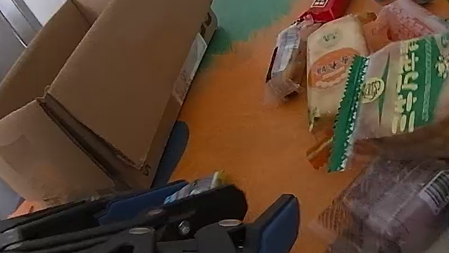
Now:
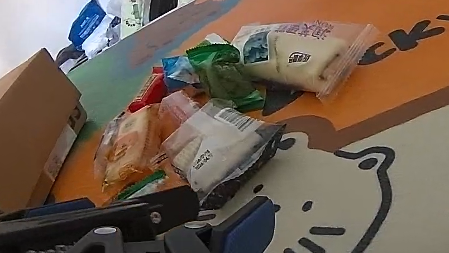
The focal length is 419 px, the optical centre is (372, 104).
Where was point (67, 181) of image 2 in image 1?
[203, 105]
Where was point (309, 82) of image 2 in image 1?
out of view
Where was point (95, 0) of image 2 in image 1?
out of view
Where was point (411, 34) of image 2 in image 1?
out of view
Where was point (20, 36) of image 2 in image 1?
out of view
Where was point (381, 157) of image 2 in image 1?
out of view
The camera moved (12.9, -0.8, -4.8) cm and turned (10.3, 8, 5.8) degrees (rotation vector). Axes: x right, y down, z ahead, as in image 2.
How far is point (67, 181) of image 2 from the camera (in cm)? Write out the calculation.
Match in image 1: (203, 105)
Lens distortion: too large to triangulate
Depth by eye ≈ 30.9 cm
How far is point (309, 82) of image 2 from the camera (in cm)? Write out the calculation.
Match in image 1: out of view, so can't triangulate
Depth by eye ≈ 25.9 cm
